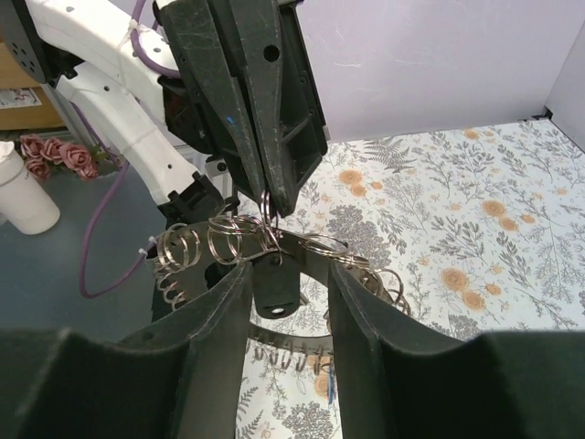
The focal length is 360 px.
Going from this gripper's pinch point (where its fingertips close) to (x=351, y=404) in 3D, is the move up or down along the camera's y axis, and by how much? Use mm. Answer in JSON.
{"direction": "down", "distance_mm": 26}

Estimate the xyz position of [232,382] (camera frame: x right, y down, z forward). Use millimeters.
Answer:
(-17, 45, 100)

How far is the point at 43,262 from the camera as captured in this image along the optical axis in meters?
0.631

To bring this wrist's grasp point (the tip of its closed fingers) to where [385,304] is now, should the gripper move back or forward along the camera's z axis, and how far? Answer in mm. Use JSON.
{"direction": "back", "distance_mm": 52}

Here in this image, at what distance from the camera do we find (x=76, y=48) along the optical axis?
1.204ft

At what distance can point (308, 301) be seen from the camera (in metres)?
0.532

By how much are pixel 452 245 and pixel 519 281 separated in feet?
0.352

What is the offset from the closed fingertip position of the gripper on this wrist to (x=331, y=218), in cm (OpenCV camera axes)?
(7.1, -2.9, 50.1)

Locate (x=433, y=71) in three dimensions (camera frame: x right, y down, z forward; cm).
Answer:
(30.1, -32.4, 76.1)

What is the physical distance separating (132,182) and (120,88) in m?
0.345

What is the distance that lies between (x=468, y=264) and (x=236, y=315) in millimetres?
544

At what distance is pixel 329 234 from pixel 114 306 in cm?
36.6

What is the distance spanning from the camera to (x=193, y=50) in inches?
6.87

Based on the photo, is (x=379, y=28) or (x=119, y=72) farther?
(x=379, y=28)

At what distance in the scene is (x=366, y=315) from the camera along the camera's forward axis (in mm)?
88

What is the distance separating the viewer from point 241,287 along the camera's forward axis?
115mm

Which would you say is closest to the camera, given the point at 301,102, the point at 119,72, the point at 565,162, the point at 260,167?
the point at 260,167

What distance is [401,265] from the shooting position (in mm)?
571

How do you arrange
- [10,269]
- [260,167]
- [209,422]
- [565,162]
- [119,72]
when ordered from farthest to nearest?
[565,162], [10,269], [119,72], [260,167], [209,422]

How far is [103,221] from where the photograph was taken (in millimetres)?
687

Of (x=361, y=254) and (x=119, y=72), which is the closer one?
(x=119, y=72)

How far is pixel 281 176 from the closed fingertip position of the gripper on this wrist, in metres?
0.039

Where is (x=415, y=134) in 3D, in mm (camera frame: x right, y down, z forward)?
(274, -198, 799)

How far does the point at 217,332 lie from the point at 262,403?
16.51 inches

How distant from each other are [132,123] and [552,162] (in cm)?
76.4

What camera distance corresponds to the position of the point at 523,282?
535 millimetres
